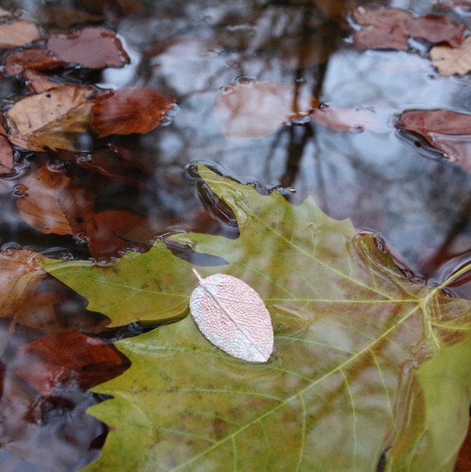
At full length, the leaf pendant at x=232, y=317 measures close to 5.0 cm.
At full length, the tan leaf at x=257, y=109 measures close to 6.3 cm.
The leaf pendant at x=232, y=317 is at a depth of 27.9 cm.
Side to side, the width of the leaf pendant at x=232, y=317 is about 2.9 cm.
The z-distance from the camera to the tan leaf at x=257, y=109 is 40.3 cm.
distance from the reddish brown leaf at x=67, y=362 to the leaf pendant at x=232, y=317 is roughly 7.8 cm
